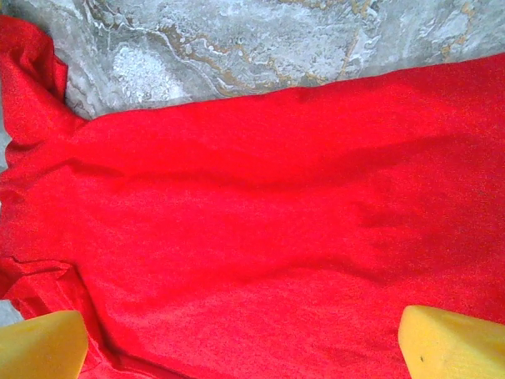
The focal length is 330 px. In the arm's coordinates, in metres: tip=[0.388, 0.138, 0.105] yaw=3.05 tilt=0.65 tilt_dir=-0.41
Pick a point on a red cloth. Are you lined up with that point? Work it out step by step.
Red cloth: at (241, 245)
Going straight down, the gripper lands at: (343, 235)
Gap right in the image ≈ -0.062 m
Gap up in the image ≈ -0.020 m
Image right, in the arm's axes = (cos(yaw), sin(yaw)) = (cos(3.05), sin(3.05)) = (-0.996, 0.091)
Image up, in the arm's axes = (-sin(yaw), cos(yaw)) = (-0.091, -0.996)
Move = gap right × image right + gap up × image up = -0.062 × (-0.996, 0.091) + (-0.020) × (-0.091, -0.996) = (0.064, 0.014) m
New position = tip + move = (0.388, 0.138) + (0.064, 0.014) = (0.452, 0.152) m
Length of the move = √(0.064² + 0.014²) = 0.066 m
Lined up (within 0.02 m)? 0.066 ≥ 0.02, so no
